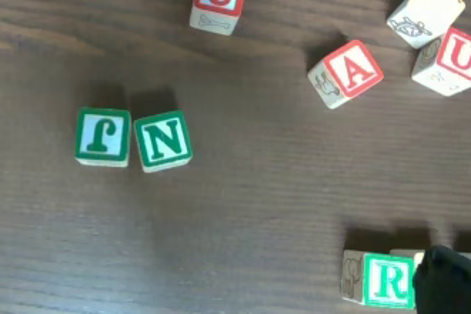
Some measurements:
With x counting up from the image's left edge, would assigning the green-lettered cube at (103, 123)'s x to the red-lettered cube at (344, 74) by mistake give an x that is too small or too large?
Answer:
too small
Is it accurate to tell a viewer of this photo that the red-lettered cube at (344, 74) sits on the right side of the green-lettered cube at (103, 123)?
Answer:
yes
